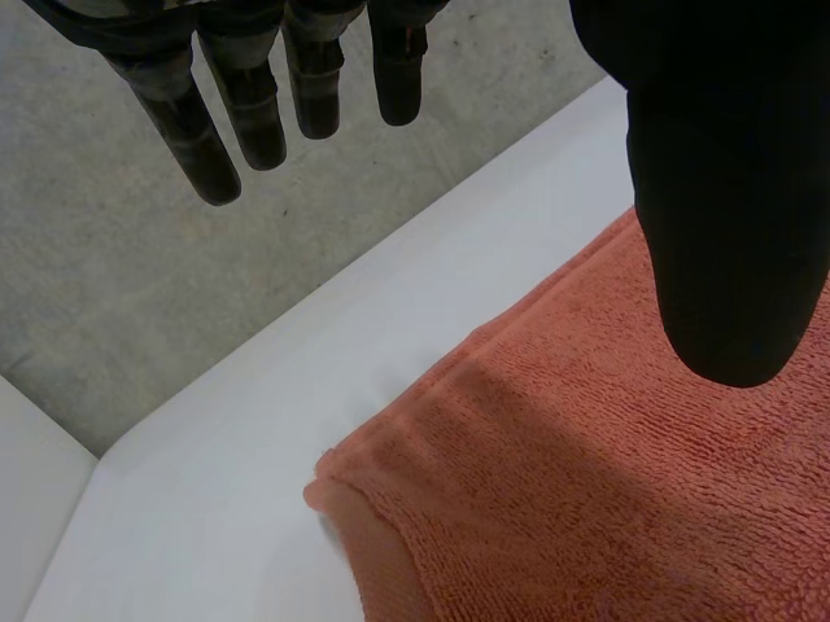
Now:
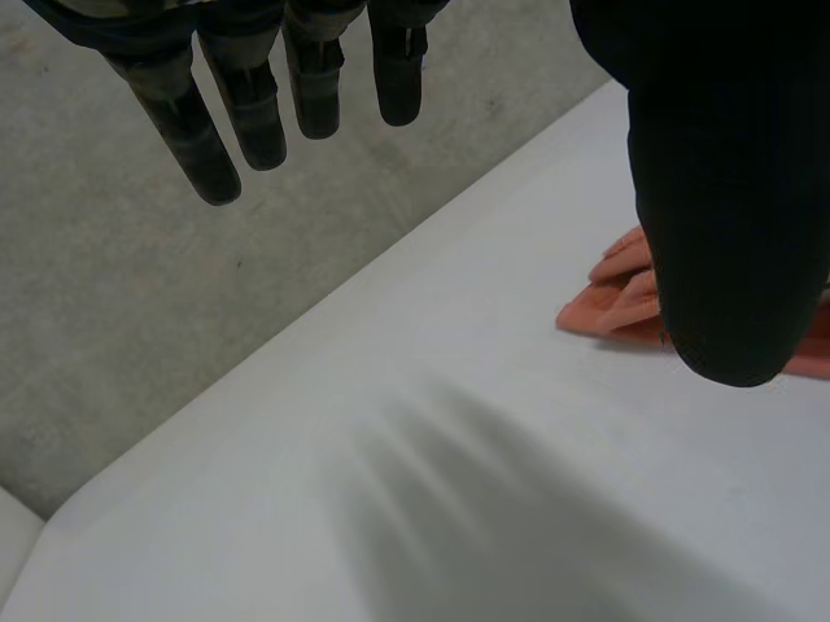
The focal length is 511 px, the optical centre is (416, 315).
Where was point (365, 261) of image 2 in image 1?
[409, 214]
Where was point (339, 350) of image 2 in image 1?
[389, 296]
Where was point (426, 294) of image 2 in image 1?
[480, 240]
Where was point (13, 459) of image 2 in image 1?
[68, 397]
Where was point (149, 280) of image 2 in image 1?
[197, 226]
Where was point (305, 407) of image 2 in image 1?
[358, 348]
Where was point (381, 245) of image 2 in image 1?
[427, 199]
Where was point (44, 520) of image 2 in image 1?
[97, 458]
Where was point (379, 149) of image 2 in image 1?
[427, 98]
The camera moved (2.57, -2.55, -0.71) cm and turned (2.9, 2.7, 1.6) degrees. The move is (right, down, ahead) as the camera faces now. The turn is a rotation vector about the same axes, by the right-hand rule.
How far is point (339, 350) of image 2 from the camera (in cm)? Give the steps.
Match in image 1: (389, 296)
Lens distortion: small
With the camera's turn undone = (389, 296) rotated by (-2.9, -2.7, -1.6) degrees = (365, 323)
Parallax in y = 323 − 350 = -27 px
Pixels from centre = 323 − 315 = 8 px
Depth = (focal length × move down − pixels from centre × move ahead) ÷ parallax = (511 × (-2.55) − 8 × (-0.71)) ÷ (-27) = (-1303.05 − (-5.68)) ÷ (-27) = -1297.37 ÷ (-27) = 48.1 cm
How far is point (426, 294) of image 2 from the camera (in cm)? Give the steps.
Match in image 1: (480, 240)
Lens distortion: small
With the camera's turn undone = (480, 240) rotated by (-2.9, -2.7, -1.6) degrees = (454, 265)
Parallax in y = 265 − 294 = -29 px
Pixels from centre = 265 − 315 = -50 px
Depth = (focal length × move down − pixels from centre × move ahead) ÷ parallax = (511 × (-2.55) − (-50) × (-0.71)) ÷ (-29) = (-1303.05 − 35.5) ÷ (-29) = -1338.55 ÷ (-29) = 46.2 cm
